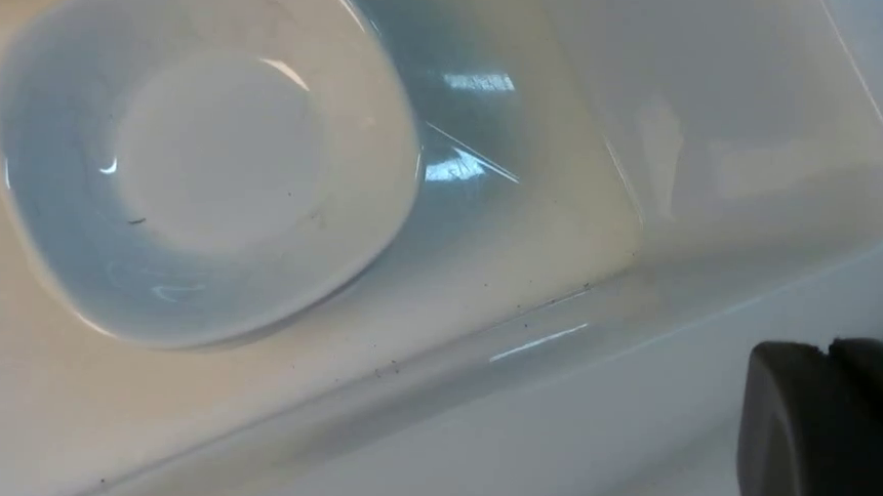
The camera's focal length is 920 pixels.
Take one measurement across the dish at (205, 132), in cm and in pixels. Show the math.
Real size ≈ 12.2 cm
Edge pixels: (17, 220), (392, 68)
Size in pixels = √((392 − 17)² + (220 − 68)²) = 405 px
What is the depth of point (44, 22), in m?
0.296
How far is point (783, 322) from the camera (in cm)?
21.0
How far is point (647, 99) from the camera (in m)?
0.317
